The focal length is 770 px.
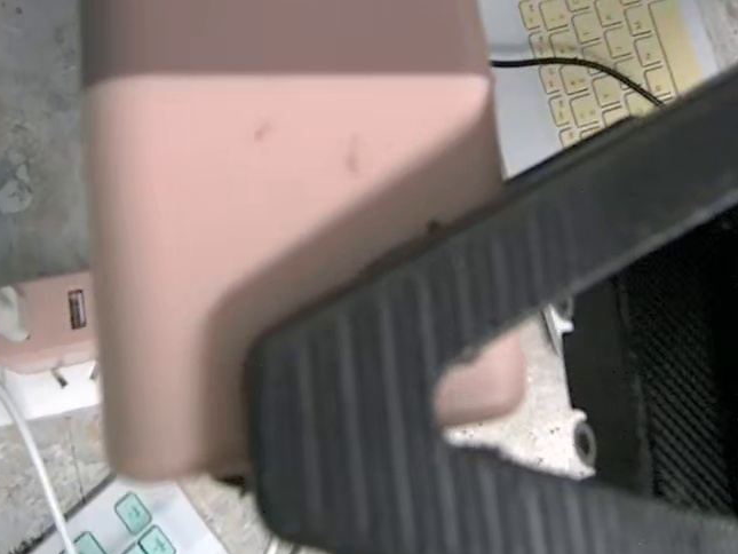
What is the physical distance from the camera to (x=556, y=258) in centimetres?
6.8

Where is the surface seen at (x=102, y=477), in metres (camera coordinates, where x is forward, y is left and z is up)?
(0.341, 0.110, -0.075)

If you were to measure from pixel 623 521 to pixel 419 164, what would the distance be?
34mm

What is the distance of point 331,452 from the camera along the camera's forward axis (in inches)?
2.56

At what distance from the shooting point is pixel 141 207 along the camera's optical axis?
0.07 metres

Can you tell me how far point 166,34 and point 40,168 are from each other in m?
0.30

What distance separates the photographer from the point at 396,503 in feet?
0.21

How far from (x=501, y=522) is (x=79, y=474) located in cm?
30.6

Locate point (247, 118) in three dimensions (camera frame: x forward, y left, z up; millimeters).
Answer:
(69, 11, 14)

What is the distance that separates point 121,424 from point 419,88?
0.04 meters

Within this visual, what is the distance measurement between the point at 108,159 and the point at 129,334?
0.01 m

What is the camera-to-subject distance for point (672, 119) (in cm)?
7.0

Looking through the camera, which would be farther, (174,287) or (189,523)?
(189,523)

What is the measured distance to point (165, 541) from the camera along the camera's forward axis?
0.34 meters

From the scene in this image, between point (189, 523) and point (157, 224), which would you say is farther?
point (189, 523)

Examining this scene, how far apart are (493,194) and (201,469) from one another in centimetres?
3.5

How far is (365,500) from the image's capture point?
0.214 ft

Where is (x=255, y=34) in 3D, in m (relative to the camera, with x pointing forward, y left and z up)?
(0.069, 0.010, 0.021)

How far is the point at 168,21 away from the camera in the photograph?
2.62 inches

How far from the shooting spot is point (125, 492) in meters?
0.34
